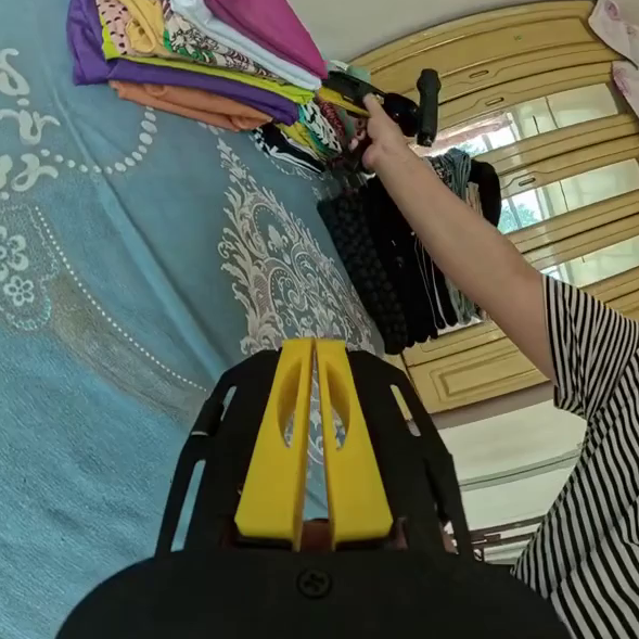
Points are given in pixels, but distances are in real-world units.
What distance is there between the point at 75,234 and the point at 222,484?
206 millimetres

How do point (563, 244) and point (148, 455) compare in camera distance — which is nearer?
point (148, 455)

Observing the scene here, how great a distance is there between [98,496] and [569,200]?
68.77 inches

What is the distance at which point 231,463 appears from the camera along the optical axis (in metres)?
0.070

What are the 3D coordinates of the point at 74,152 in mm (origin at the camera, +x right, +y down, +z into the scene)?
(-196, -142, 179)

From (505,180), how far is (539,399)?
1214 millimetres

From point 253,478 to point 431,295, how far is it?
26.88 inches

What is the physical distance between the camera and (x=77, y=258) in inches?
6.55

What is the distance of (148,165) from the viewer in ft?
0.826

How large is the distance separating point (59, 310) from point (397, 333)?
65.6 centimetres

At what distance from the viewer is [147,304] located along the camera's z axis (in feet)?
0.673

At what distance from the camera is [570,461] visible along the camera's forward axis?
1456 mm

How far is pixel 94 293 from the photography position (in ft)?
0.566

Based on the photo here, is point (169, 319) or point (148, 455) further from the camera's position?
point (169, 319)

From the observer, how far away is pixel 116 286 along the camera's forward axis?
188 mm

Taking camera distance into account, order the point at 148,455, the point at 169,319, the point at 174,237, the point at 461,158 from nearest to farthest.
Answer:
the point at 148,455, the point at 169,319, the point at 174,237, the point at 461,158

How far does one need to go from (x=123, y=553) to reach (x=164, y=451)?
0.074 m

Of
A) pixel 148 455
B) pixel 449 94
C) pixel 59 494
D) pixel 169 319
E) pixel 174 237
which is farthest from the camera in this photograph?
pixel 449 94

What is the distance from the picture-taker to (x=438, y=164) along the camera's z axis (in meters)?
0.618

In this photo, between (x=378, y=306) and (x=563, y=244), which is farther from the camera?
(x=563, y=244)

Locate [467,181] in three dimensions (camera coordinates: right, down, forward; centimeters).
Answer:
(32.7, -31.4, 60.3)

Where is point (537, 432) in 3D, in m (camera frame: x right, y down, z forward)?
(1.383, 0.670, 1.533)

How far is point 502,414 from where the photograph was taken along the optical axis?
1.553 metres
